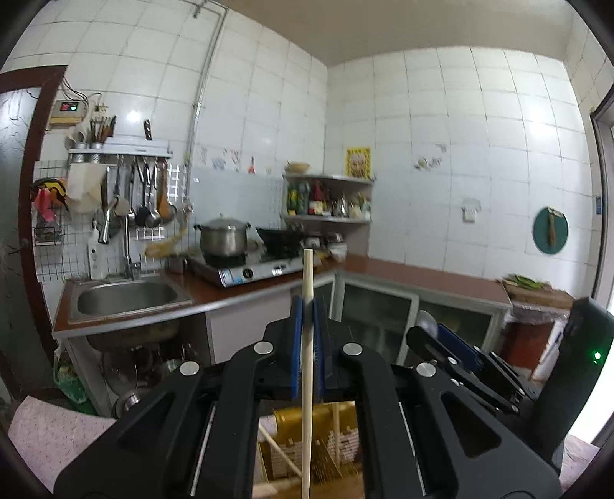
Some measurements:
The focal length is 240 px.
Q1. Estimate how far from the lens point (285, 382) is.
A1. Its depth is about 66 mm.

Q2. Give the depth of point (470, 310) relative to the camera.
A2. Depth: 1005 mm.

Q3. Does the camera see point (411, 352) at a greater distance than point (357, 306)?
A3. no

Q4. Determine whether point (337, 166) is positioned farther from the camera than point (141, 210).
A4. yes

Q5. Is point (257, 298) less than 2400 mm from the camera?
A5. yes

